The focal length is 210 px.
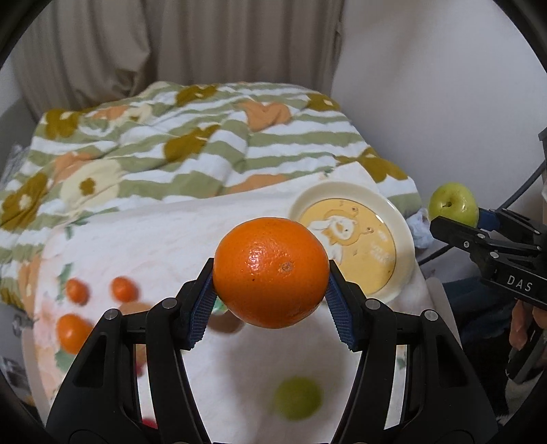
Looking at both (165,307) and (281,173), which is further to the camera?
(281,173)

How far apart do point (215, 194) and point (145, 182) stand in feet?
0.821

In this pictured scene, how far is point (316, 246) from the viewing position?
3.85 inches

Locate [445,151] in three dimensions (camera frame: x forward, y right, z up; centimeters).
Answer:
(55.3, 63.2, 21.1)

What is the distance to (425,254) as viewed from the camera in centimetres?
69.6

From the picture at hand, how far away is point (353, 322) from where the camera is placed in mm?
67

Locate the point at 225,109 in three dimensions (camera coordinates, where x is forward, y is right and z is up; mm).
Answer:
(821, -202, 428)

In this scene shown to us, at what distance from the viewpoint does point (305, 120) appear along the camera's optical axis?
819 mm

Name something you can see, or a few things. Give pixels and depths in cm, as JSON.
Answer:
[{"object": "cream plate", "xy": [393, 219], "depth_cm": 30.0}, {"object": "white floral tablecloth", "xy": [171, 239], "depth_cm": 27.1}]

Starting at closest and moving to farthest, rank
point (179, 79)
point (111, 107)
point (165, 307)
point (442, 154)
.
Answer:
1. point (165, 307)
2. point (442, 154)
3. point (111, 107)
4. point (179, 79)

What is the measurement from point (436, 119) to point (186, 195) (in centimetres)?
87.6

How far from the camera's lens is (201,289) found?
0.085 meters

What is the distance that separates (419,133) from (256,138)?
0.660 m

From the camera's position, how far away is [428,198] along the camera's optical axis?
0.680 metres

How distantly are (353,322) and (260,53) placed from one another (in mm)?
1388

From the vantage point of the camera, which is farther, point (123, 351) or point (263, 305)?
point (263, 305)

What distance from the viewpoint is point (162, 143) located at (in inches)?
24.70

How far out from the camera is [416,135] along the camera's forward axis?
26.58 inches
